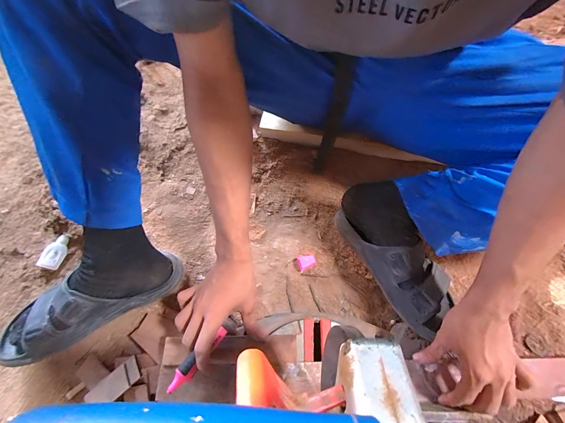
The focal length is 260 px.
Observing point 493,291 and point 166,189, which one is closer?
point 493,291

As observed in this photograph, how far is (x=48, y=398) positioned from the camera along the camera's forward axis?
1.355 ft

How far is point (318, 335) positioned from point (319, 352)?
0.025 meters

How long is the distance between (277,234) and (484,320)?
0.351 m

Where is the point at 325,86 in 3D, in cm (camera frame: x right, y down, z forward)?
(6.9, -20.0, 41.4)

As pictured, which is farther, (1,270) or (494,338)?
(1,270)

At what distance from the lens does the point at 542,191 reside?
277 mm

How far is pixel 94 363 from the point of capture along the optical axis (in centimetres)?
42.4

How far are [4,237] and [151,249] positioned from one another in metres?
0.352

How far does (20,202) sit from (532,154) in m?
0.867

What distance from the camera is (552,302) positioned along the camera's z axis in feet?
1.570

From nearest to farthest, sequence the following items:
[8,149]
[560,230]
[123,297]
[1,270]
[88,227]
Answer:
1. [560,230]
2. [88,227]
3. [123,297]
4. [1,270]
5. [8,149]

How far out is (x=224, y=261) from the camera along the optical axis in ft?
1.215

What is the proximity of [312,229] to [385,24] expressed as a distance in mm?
372

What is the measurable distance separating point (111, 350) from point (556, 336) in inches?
30.17

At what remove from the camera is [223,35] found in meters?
0.290

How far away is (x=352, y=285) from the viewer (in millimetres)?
496

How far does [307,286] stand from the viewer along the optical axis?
49.2cm

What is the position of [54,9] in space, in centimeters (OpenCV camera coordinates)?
(-24.9, -22.0, 28.2)

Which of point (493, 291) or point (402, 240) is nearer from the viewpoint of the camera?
point (493, 291)

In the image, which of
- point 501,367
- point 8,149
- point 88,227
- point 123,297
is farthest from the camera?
point 8,149

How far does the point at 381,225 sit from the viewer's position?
45.3cm

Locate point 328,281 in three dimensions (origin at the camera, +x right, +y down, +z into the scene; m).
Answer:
(0.089, 0.135, 0.498)
